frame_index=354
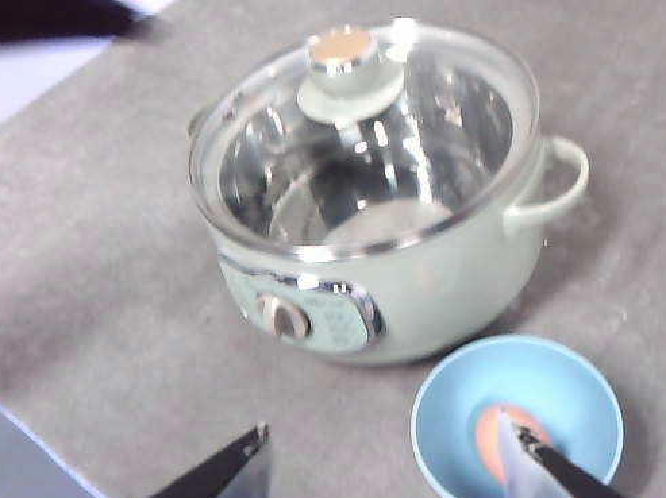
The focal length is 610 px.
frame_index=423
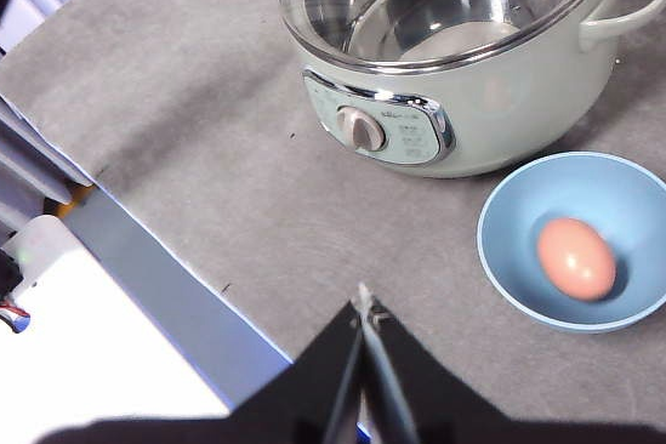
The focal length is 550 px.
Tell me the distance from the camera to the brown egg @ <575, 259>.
roughly 344 mm
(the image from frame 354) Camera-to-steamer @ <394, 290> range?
roughly 364 mm
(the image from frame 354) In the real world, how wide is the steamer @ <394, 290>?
roughly 240 mm
